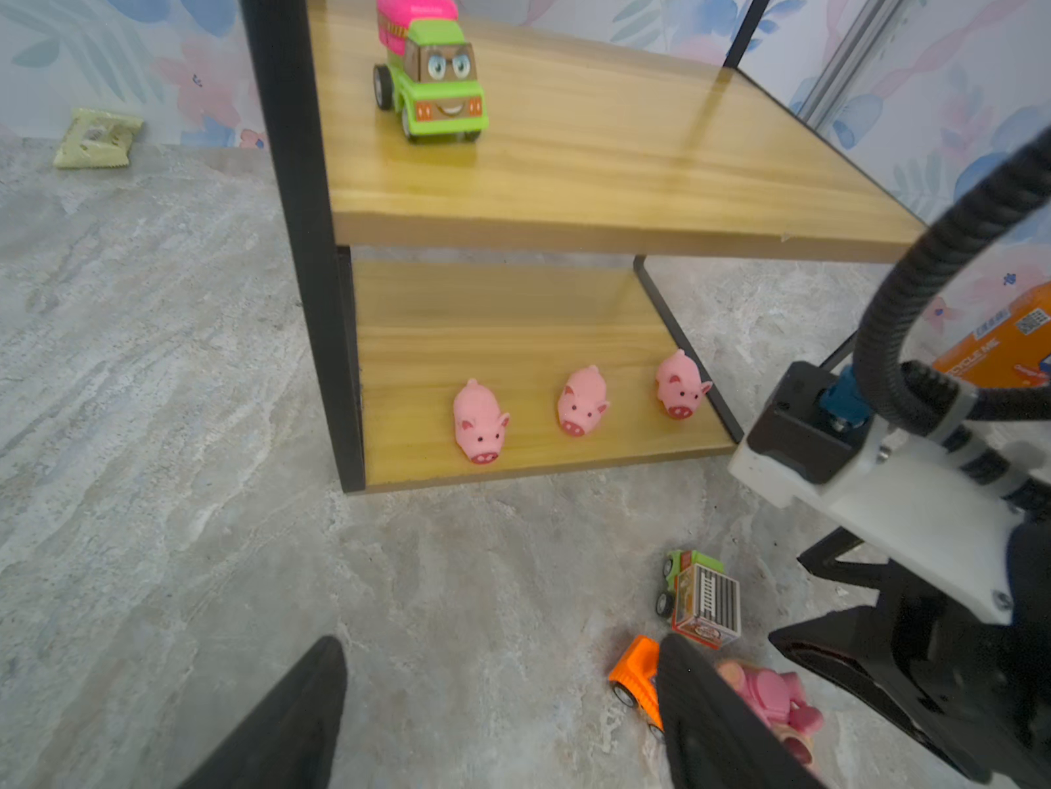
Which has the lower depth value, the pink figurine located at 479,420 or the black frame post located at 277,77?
the black frame post
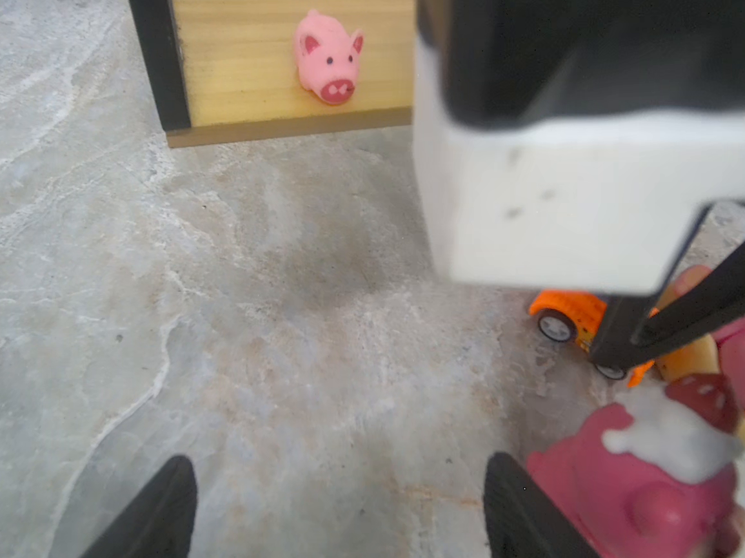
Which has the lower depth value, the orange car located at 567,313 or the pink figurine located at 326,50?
the orange car
